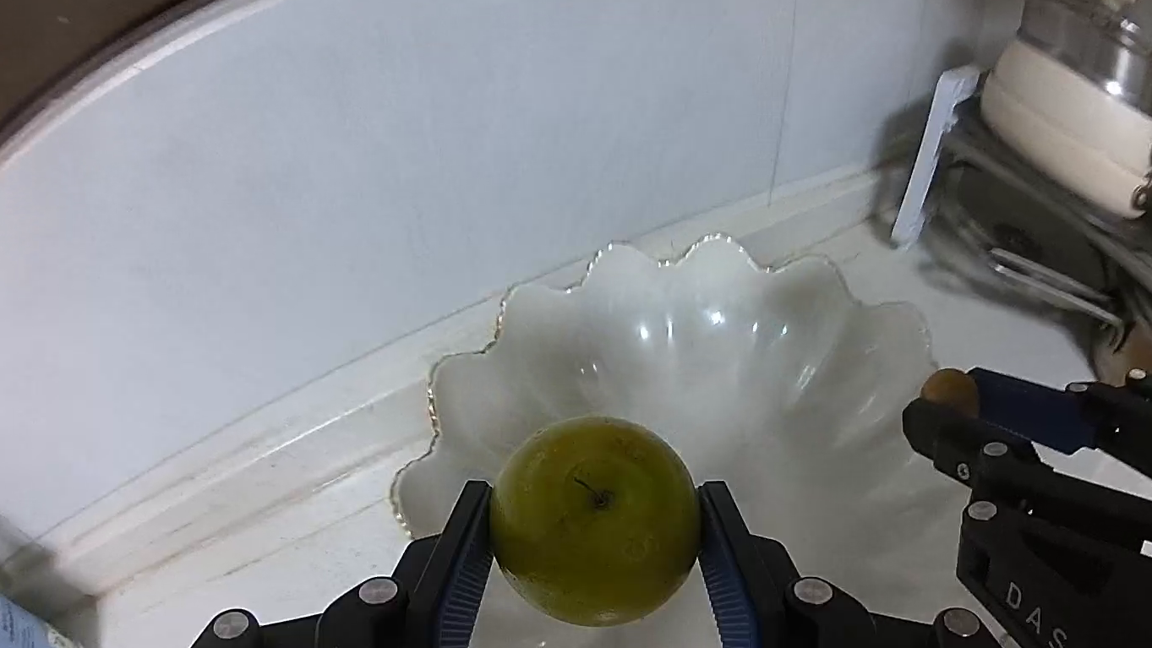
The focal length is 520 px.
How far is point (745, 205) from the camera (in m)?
0.35
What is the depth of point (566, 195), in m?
0.27
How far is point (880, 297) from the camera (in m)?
0.37
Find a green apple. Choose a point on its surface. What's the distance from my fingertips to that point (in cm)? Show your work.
Where the fingertips would meet: pixel (594, 495), depth ~ 13.1 cm
Green apple: pixel (594, 530), depth ~ 9.4 cm
Forward = object depth - fingertip depth = 9.4 - 13.1 = -3.7 cm
Right of the fingertips ~ 0.0 cm
Down from the fingertips ~ -0.3 cm
Distance = sqrt(forward**2 + right**2 + down**2) = sqrt((-3.7)**2 + 0.0**2 + (-0.3)**2) = 3.7 cm
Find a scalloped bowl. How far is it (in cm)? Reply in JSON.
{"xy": [770, 328], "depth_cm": 29.6}
